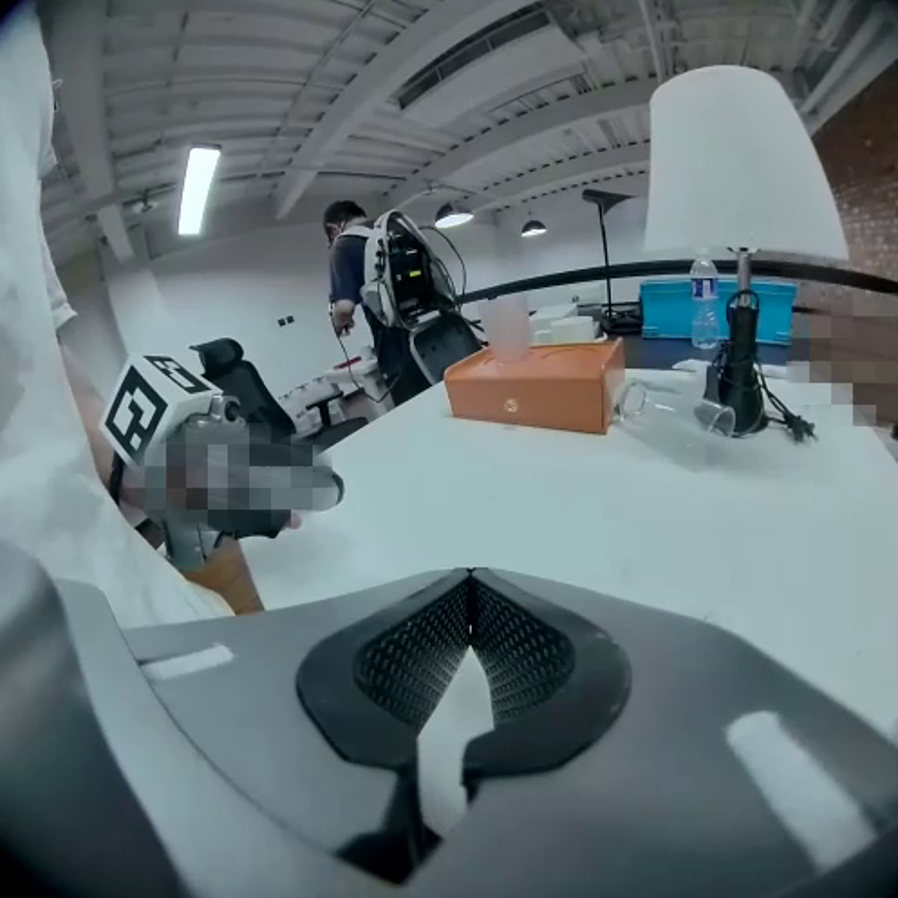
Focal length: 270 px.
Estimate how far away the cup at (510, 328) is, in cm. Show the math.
Real size ≈ 7.0 cm
Edge pixels: (484, 332), (531, 325)
Size in pixels = √((531 − 484)² + (332 − 325)²) = 48 px
Depth = focal length × real size / size in pixels = 270 × 7.0 / 48 = 39.4 cm
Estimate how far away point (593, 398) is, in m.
0.294
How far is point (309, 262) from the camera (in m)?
3.104
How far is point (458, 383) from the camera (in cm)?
41.5
